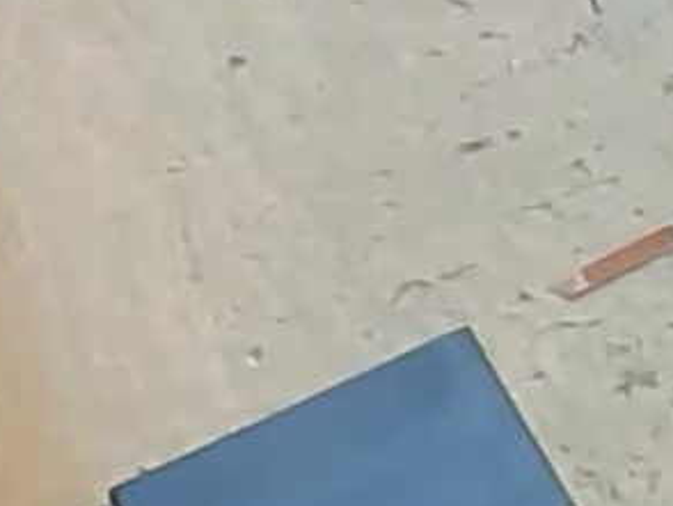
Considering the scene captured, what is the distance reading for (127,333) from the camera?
20.1 centimetres

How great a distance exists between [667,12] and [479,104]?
0.035 meters

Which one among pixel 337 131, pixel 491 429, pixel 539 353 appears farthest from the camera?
pixel 337 131

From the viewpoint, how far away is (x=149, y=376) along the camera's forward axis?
19.8 cm

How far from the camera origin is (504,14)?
22.8cm

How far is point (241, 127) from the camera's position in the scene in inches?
8.64

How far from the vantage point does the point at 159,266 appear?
0.207m

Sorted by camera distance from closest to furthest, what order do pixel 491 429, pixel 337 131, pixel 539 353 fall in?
1. pixel 491 429
2. pixel 539 353
3. pixel 337 131

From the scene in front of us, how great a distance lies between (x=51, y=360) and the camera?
0.200 metres

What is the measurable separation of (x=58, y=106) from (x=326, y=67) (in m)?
0.040

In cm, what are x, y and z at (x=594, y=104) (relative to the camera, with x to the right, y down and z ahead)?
(3.9, -2.2, 21.8)

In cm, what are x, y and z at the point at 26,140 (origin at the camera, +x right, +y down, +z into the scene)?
(-4.5, -1.6, 21.9)

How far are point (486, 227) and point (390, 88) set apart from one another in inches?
1.11

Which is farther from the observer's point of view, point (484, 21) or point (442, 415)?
point (484, 21)

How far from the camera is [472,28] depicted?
22.7 centimetres

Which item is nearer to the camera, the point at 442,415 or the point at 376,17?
the point at 442,415

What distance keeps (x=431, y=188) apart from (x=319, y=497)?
0.061 metres

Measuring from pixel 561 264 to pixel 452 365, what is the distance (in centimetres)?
3.6

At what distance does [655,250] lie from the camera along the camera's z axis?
20.5 cm

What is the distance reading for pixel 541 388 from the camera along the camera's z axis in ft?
0.643

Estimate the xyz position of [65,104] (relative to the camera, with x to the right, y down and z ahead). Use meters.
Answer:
(-0.040, -0.022, 0.223)

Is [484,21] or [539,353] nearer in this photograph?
[539,353]

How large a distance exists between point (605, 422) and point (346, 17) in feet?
0.253
